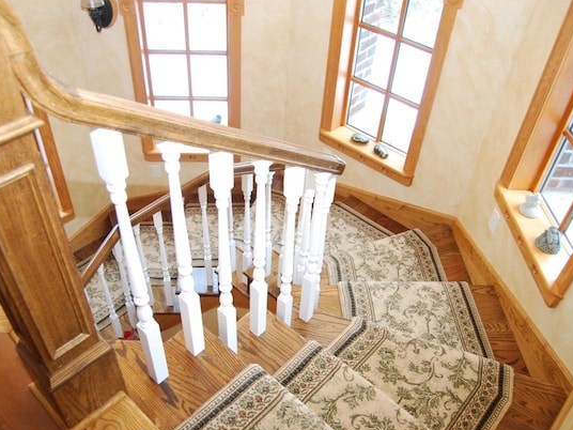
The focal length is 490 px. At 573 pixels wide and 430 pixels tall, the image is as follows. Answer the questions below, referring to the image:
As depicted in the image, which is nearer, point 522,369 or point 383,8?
point 522,369

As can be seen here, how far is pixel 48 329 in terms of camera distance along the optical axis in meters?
1.03

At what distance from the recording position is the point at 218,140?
1147mm

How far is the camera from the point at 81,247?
4.21m

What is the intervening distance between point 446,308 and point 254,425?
1.73 m

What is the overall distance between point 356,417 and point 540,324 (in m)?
1.42

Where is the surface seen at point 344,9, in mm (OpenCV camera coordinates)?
(433, -1536, 3687)

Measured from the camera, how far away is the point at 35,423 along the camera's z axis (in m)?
1.16

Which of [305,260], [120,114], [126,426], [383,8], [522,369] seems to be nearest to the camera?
[120,114]

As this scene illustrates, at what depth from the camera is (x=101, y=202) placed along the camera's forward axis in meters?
4.37

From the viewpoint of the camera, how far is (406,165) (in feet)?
12.5

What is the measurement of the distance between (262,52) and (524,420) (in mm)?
3290

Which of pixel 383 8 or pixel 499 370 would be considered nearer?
pixel 499 370

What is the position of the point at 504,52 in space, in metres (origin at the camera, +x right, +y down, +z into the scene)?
(1.28, -0.95, 2.94)

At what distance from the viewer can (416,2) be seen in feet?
11.3

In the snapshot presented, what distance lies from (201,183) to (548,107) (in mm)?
1875

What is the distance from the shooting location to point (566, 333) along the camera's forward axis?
2365 millimetres

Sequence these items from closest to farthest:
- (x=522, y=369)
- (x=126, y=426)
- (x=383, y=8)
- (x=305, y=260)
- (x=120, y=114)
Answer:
(x=120, y=114) < (x=126, y=426) < (x=305, y=260) < (x=522, y=369) < (x=383, y=8)

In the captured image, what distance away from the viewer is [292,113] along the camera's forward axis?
14.7 feet

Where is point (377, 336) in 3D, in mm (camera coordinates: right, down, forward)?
(407, 541, 2194)

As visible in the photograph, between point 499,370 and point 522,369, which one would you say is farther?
point 522,369

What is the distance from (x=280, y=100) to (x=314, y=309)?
261 centimetres

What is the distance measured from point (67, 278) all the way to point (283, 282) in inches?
41.1
